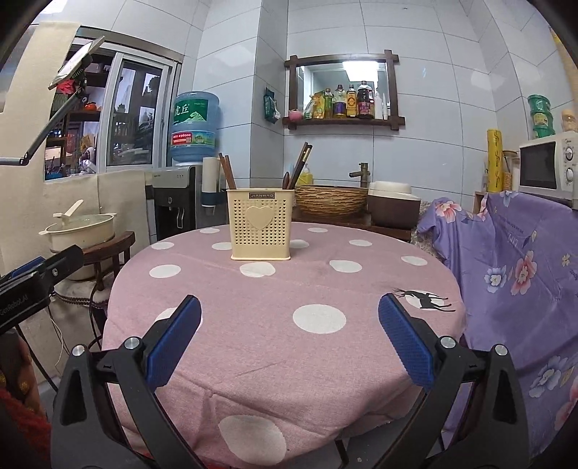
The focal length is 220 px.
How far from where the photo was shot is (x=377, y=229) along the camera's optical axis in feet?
2.82

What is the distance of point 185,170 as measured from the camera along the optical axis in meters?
0.92

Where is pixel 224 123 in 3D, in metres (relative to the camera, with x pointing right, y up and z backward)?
(-0.369, 0.622, -1.116)

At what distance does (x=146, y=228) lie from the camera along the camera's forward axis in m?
1.07

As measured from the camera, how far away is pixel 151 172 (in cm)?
102.8

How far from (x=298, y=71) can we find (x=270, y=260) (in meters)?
1.42

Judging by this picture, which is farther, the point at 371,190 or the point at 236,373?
the point at 371,190

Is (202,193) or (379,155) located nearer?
(202,193)

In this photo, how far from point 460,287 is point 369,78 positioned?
128.9 cm

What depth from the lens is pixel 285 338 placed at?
0.789ft

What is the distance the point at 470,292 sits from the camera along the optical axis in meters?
0.61

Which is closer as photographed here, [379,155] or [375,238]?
[375,238]

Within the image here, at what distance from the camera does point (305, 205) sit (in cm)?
103.3

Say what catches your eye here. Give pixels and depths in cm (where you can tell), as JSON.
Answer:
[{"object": "microwave", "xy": [547, 170]}, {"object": "pink polka-dot table", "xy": [281, 324], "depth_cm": 26.7}, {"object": "cream perforated utensil holder", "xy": [259, 224], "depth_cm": 46.8}, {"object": "purple flowered cloth", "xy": [513, 274]}, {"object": "woven basket", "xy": [330, 200], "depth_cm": 95.8}]

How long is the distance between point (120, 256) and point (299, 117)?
1222 millimetres

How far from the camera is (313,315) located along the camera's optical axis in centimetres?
28.6

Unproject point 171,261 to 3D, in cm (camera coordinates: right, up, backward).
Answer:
(-27.0, -6.5, -45.4)

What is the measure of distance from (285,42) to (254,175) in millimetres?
1120
